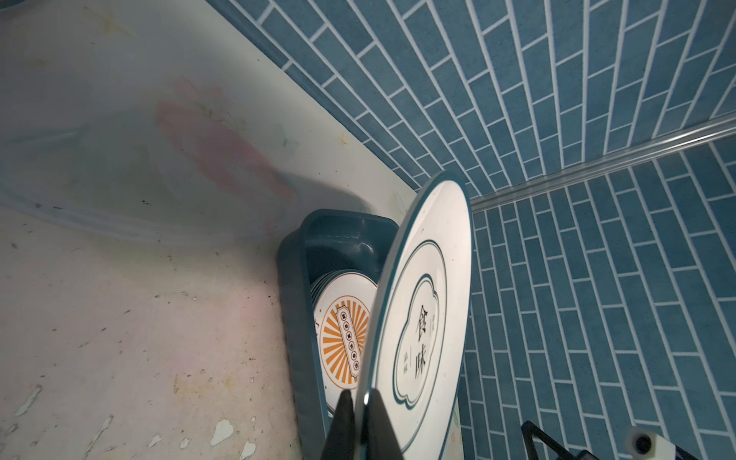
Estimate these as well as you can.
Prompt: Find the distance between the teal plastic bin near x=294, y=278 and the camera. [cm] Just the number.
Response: 27.9

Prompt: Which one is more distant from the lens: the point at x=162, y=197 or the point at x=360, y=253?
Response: point at x=360, y=253

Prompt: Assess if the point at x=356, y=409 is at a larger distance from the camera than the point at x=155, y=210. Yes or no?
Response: No

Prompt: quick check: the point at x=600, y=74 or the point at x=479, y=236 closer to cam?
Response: point at x=600, y=74

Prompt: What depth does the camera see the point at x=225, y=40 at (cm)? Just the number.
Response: 33.1

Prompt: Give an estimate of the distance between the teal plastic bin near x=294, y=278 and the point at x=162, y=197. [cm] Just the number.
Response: 14.3

